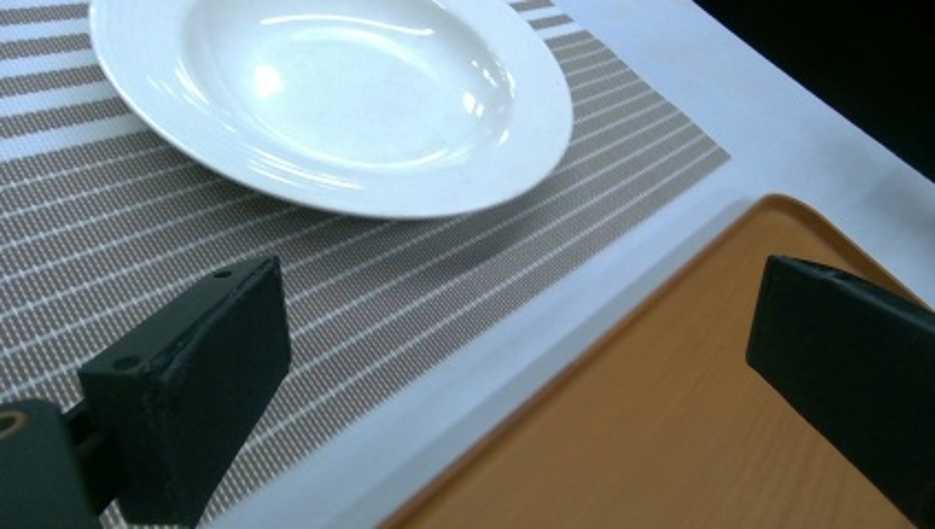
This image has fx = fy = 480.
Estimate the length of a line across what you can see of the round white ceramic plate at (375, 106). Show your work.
True size ≈ 18.9 cm
Edge pixels: (133, 109), (570, 109)
Size in pixels = 570 − 133 = 437 px
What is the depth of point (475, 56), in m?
0.274
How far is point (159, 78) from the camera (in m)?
0.178
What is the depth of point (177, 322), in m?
0.066
